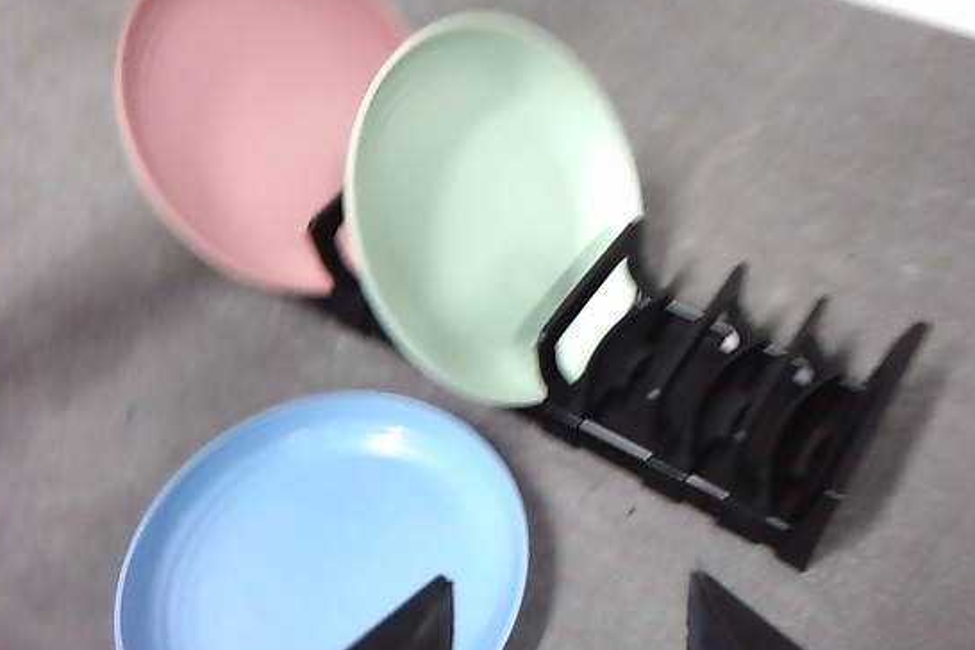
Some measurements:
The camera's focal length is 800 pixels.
**Is the blue plate seen at (322, 561) leftward or rightward of the gripper?
[A] left [B] right**
[A]

**Is the green plate seen at (490, 197) on the gripper's right or left side?
[A] right [B] left**
[B]

**How far ahead, along the approach direction, is the green plate seen at (490, 197) from the gripper fingers?
[A] 14 inches [B] 30 inches [C] 21 inches**
[A]

**In the approach direction, what's the distance between the fingertips and the blue plate seen at (322, 561)?
[A] 22 inches [B] 48 inches [C] 103 inches [D] 10 inches**
[D]

